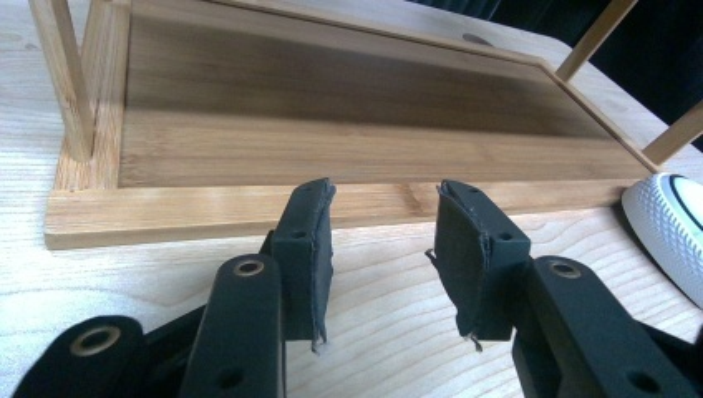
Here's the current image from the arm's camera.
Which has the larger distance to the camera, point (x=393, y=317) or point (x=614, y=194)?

Point (x=614, y=194).

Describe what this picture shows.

A black two-fingered gripper is held open in front of an empty wooden rack on a pale wood-grain surface, with part of a white textured object at the right.

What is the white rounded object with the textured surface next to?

A wooden rack

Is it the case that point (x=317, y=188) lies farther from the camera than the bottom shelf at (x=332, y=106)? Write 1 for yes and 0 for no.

0

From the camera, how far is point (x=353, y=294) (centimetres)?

About 15.2 cm.

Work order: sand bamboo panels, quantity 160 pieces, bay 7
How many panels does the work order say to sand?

160 pieces

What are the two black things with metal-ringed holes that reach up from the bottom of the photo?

They are the fingers of a gripper.

